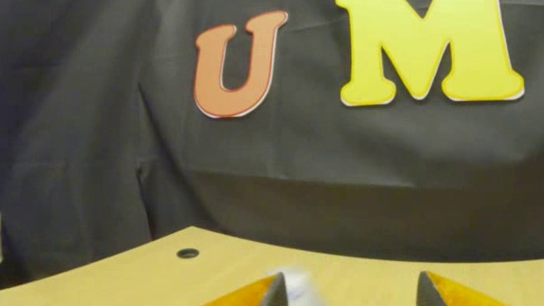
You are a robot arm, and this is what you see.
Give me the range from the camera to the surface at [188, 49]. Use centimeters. 85.1
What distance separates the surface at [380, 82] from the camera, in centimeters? 49.3
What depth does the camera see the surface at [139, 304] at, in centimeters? 40.1
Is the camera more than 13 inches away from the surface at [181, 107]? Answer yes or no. Yes.
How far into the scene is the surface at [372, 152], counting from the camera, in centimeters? 50.3
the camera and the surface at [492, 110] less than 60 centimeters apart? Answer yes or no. Yes.
